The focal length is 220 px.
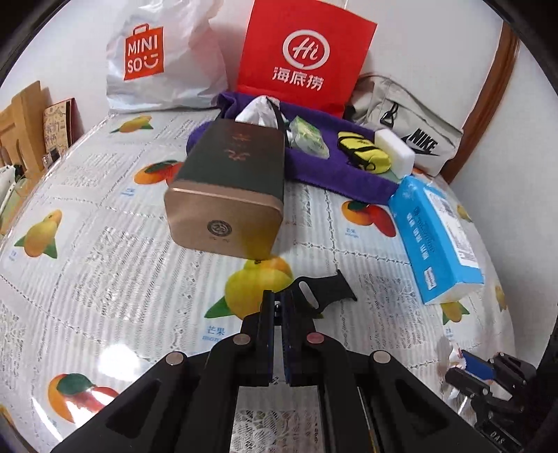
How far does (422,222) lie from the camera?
20.4cm

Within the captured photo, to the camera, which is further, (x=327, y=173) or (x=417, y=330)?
(x=327, y=173)

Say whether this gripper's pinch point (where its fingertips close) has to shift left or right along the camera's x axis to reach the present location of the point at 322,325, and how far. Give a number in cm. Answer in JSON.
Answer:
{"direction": "right", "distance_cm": 3.6}

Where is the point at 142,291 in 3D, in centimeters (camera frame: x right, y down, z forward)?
(-9.9, 3.7, 13.4)

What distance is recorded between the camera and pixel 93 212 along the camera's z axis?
15.8 centimetres

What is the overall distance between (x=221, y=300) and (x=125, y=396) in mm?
107

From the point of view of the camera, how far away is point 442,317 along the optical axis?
0.602 ft

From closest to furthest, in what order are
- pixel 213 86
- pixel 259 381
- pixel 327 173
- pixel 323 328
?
pixel 259 381
pixel 323 328
pixel 327 173
pixel 213 86

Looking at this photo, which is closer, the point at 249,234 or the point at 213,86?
the point at 249,234

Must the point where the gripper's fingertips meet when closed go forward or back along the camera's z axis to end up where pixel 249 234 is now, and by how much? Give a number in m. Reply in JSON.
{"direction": "forward", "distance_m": 0.020}

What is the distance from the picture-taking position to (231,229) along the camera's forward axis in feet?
0.48

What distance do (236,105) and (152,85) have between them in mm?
160

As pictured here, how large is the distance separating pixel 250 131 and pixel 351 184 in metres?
0.14

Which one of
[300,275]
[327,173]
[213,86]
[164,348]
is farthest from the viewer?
[213,86]

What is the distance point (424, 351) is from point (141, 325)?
248 millimetres

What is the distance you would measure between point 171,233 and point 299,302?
0.11 metres

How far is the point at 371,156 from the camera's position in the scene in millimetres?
285

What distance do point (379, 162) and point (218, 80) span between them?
12.82 inches

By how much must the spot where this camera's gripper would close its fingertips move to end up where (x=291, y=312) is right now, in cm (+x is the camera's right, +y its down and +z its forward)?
(0.8, -0.1, -3.1)

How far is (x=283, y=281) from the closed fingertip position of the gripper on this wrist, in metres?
0.04

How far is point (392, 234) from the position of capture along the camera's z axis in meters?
0.24

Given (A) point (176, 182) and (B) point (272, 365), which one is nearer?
(B) point (272, 365)

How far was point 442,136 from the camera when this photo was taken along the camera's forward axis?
372 millimetres

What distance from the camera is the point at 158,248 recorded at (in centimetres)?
15.8

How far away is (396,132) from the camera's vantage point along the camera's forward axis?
0.37 meters

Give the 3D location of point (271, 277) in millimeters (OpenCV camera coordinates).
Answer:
(-3, 28, 170)

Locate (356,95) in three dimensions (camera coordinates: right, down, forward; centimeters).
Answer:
(18.2, -32.9, 37.4)
